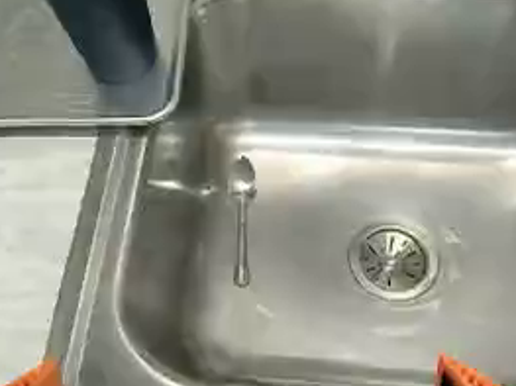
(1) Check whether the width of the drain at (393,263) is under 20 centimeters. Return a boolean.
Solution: True
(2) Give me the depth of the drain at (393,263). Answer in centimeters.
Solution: It's roughly 57.9 centimeters from the lens.
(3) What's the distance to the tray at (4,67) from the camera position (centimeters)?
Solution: Around 44.7 centimeters.
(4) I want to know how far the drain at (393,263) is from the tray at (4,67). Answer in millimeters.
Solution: Just about 470 millimeters.
